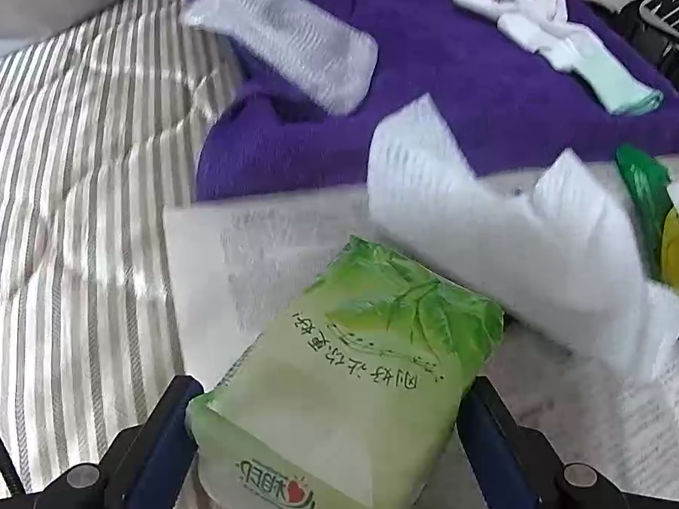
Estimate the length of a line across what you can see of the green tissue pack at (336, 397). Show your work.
Real size ~ 4.8 cm
Edges: (248, 348), (439, 454)
Apparent size = sqrt((439 - 248)**2 + (454 - 348)**2) = 218 px
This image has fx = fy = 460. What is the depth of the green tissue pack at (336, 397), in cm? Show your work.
Depth = focal length * real size / apparent size = 460 * 4.8 / 218 = 10.1 cm
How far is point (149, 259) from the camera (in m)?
0.176
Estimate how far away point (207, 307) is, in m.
0.164
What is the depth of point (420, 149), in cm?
16.3
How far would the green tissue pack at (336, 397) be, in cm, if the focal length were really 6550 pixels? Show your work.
Depth = focal length * real size / apparent size = 6550 * 4.8 / 218 = 144.2 cm
